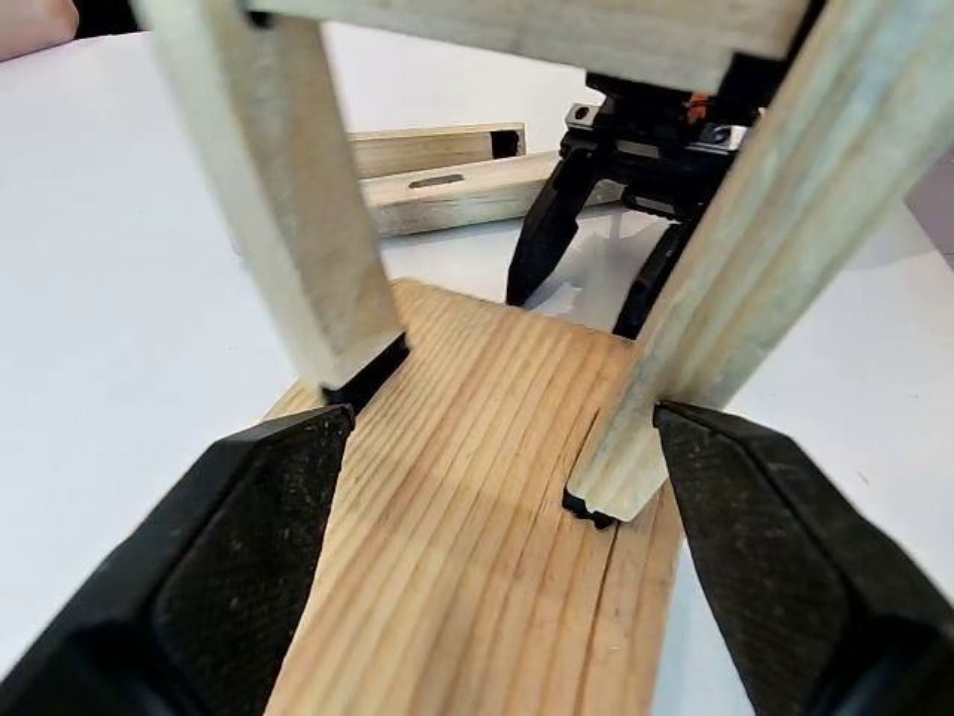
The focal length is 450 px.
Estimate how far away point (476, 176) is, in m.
0.261
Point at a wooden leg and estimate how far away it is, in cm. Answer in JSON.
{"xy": [254, 88], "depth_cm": 9.1}
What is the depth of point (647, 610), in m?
0.115
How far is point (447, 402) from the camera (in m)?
0.161
